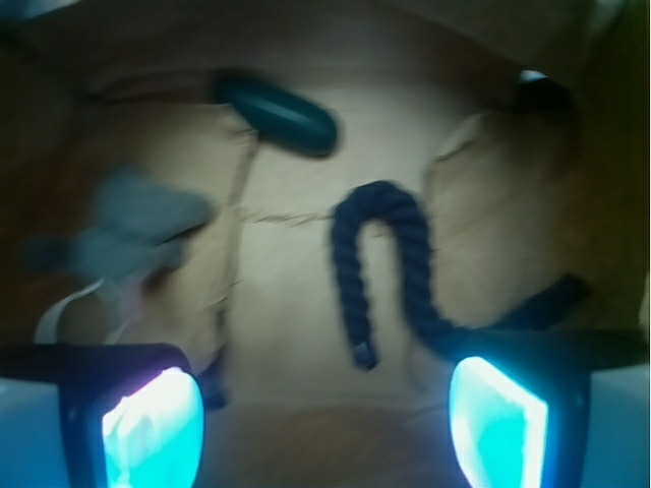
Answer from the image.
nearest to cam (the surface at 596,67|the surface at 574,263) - the surface at 596,67
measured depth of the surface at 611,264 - 129mm
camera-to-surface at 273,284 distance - 183mm
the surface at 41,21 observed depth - 123mm
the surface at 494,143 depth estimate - 172mm
